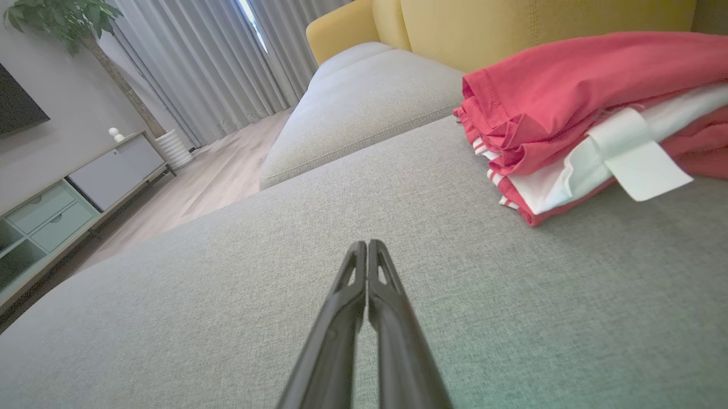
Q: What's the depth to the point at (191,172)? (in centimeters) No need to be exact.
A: Estimated at 258 cm.
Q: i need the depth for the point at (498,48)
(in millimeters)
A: Estimated at 527 mm.
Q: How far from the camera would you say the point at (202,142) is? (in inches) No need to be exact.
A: Roughly 143 in from the viewpoint.
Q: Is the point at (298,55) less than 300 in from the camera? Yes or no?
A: Yes.
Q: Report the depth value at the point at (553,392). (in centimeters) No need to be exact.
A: It's roughly 11 cm from the lens.
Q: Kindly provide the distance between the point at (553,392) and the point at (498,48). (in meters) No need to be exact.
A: Somewhere around 0.61 m.
